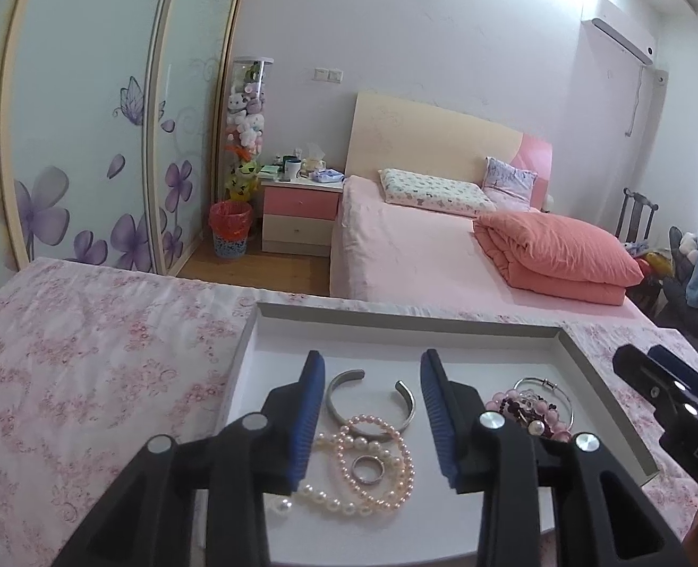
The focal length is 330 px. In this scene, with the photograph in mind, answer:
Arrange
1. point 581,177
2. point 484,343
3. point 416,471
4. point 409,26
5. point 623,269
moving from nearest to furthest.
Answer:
1. point 416,471
2. point 484,343
3. point 623,269
4. point 409,26
5. point 581,177

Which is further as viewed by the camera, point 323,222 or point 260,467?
point 323,222

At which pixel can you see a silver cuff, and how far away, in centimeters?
(369, 401), 24.1 centimeters

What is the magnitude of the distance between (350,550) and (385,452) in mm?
73

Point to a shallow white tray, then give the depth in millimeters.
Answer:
(268, 338), 278 millimeters

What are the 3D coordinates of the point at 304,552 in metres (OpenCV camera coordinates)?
(-0.028, 0.149, 0.135)

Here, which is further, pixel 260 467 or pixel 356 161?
pixel 356 161

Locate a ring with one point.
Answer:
(369, 467)

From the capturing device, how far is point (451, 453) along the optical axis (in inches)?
2.87

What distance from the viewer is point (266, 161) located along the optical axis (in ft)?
6.614

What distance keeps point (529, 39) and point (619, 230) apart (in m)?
1.627

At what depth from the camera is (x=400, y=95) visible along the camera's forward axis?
1.828m

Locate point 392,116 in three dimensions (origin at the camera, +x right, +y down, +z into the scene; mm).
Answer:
(260, -1046, 1842)

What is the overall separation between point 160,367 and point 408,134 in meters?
2.017

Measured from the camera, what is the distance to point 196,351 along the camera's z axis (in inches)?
10.22

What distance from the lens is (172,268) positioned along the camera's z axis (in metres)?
1.577

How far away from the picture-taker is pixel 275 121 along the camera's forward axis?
6.184 ft

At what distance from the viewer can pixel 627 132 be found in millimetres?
1856

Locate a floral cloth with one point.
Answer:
(82,369)

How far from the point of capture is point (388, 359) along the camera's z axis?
0.931ft
